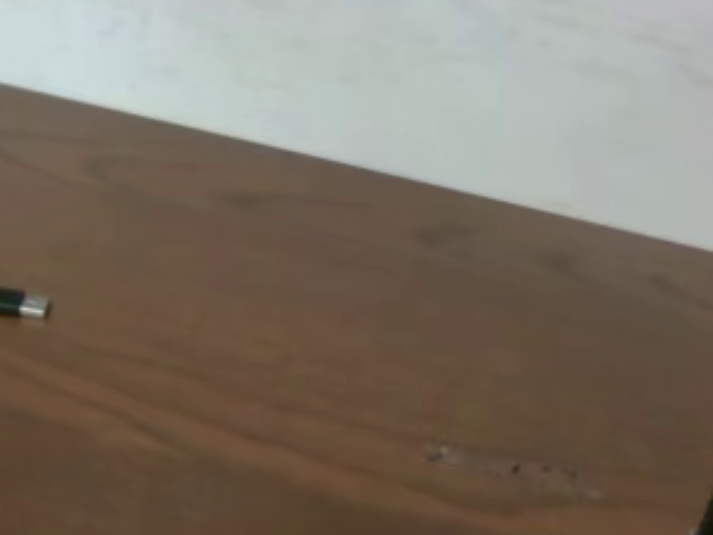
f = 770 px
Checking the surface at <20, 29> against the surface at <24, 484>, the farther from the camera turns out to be the surface at <20, 29>.
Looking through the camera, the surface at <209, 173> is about 55.8 cm away.
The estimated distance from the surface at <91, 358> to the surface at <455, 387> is 18.5 cm.
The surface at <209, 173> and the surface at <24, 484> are 30.8 cm apart.
